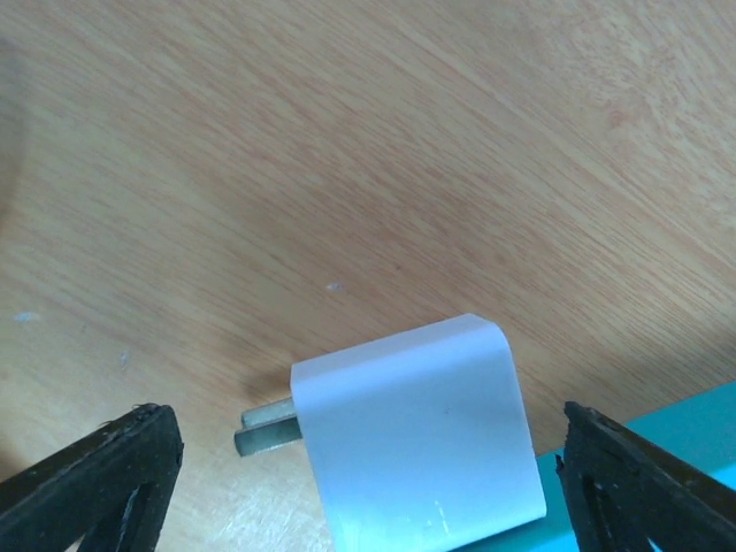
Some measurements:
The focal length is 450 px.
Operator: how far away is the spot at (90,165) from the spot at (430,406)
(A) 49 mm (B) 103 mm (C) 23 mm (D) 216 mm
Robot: B
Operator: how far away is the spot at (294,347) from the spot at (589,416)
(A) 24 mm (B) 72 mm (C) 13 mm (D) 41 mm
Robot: B
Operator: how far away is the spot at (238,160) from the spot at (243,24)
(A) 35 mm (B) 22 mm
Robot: A
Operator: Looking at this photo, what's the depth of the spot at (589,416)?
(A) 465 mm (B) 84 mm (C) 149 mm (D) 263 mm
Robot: B
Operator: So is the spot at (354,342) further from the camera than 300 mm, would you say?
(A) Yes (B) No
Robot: B
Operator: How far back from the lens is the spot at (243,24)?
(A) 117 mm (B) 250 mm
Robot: A
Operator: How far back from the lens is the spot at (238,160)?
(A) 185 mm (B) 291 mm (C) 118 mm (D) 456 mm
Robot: C
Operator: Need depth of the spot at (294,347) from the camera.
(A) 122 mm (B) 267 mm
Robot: A
